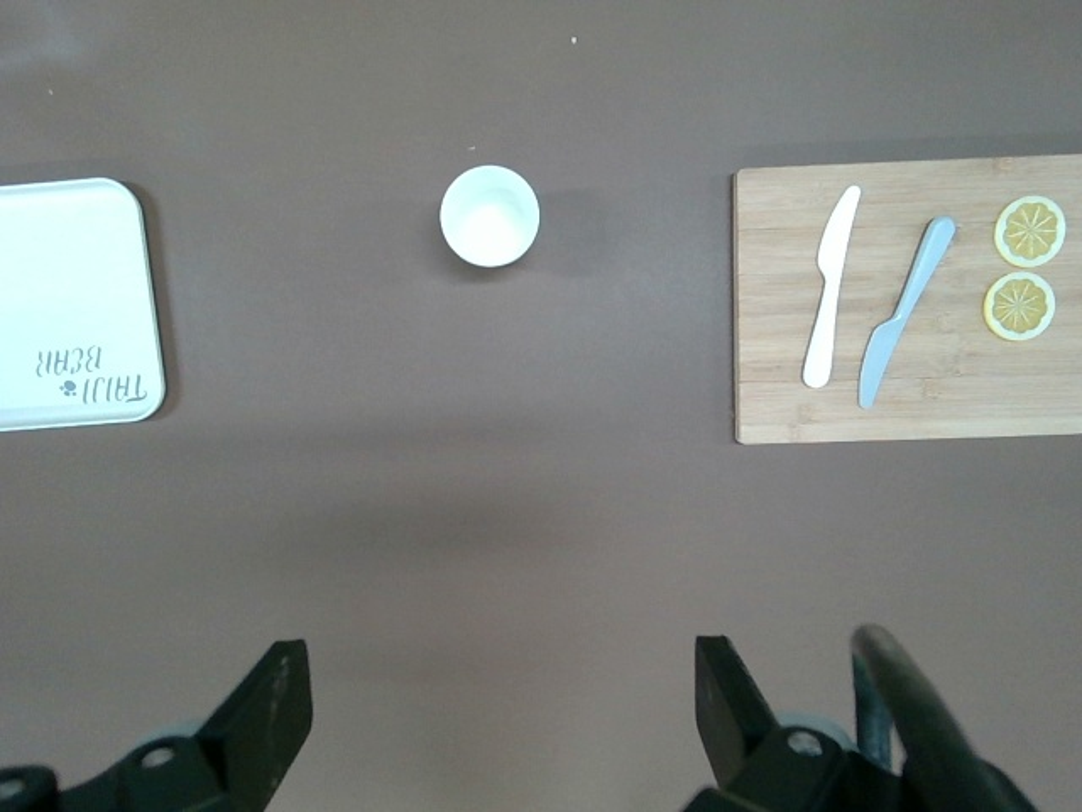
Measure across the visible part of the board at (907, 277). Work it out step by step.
Real size ≈ 23.7 cm
Edge pixels: (904, 163), (913, 439)
Size in the image = √((913 − 904)² + (439 − 163)²) = 276 px
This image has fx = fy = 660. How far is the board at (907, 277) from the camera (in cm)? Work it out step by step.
Distance = focal length × real size / size in the image = 660 × 23.7 / 276 = 56.7 cm
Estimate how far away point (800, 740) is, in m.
0.104
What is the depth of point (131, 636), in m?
0.634
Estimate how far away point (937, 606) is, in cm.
59.9
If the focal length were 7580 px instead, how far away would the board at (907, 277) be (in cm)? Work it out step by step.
Distance = focal length × real size / size in the image = 7580 × 23.7 / 276 = 650.9 cm
